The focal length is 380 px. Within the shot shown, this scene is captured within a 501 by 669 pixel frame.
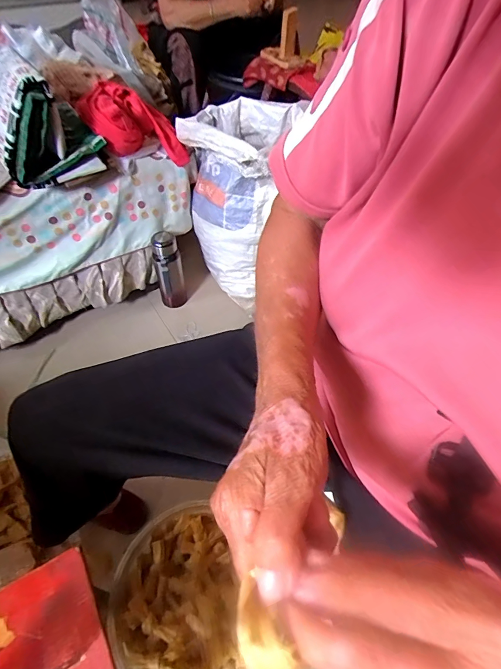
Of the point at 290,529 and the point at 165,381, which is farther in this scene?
the point at 165,381

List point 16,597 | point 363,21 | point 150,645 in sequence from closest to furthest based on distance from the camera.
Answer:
point 363,21 → point 16,597 → point 150,645

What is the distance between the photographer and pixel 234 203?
0.93 m

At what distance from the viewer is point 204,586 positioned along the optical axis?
50.9 cm

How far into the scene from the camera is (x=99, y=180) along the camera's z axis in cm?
82.3

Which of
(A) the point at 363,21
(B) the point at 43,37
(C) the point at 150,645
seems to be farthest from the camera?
(B) the point at 43,37

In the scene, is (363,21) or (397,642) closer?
(397,642)

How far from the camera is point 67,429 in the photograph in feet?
1.22

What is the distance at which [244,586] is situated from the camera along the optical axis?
0.17 meters

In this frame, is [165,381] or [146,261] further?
[146,261]

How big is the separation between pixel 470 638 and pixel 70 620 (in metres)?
0.31

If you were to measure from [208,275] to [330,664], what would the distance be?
1.09 meters

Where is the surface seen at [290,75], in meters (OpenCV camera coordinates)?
(0.123, -0.794, 1.163)

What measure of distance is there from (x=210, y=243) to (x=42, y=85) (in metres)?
0.50

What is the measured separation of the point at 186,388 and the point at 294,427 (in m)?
0.21

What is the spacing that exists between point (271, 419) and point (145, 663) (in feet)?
1.48

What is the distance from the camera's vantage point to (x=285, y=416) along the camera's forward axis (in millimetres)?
216

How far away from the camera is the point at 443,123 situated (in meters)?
0.21

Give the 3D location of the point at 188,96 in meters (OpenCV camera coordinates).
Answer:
(-0.227, -0.868, 1.384)

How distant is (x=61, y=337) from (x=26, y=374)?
12.7 centimetres

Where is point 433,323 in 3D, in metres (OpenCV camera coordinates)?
(0.116, -0.007, 0.241)

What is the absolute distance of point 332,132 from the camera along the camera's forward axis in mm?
270

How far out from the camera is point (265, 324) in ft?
0.95
